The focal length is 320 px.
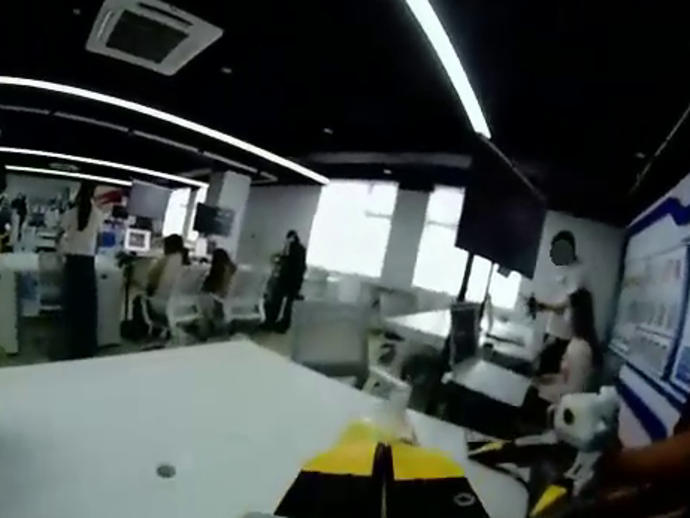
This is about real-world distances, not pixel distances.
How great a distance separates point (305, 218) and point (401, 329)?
3.871 m

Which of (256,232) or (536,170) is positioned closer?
(536,170)

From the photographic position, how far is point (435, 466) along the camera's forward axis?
0.077m

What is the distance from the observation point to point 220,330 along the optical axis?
3037 mm

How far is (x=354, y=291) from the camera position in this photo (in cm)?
495.1

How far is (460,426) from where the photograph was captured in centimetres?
83.9

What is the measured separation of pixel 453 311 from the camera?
0.955 m

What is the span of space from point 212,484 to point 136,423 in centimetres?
25.3

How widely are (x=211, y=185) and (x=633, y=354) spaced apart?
22.470ft

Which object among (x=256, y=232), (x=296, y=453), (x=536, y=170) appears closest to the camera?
(x=296, y=453)

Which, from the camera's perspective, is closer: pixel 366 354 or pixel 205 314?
pixel 366 354

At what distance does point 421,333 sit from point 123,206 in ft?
20.597

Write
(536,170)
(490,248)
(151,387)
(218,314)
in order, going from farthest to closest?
(536,170), (218,314), (490,248), (151,387)

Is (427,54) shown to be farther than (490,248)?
Yes

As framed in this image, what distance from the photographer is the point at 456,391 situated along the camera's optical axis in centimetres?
87.8

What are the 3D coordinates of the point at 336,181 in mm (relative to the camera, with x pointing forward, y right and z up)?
(5559, -165, 1389)

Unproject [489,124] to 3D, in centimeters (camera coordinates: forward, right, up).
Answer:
(231.6, 117.6, 117.8)

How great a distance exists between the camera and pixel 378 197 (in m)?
5.168

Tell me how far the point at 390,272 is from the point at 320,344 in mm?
3437

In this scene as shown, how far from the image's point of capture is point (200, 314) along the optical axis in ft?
8.598

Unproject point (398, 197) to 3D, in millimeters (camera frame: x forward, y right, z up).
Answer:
(5007, 838, 997)

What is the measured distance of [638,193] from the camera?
2497mm

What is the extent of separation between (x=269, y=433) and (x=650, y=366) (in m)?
2.677
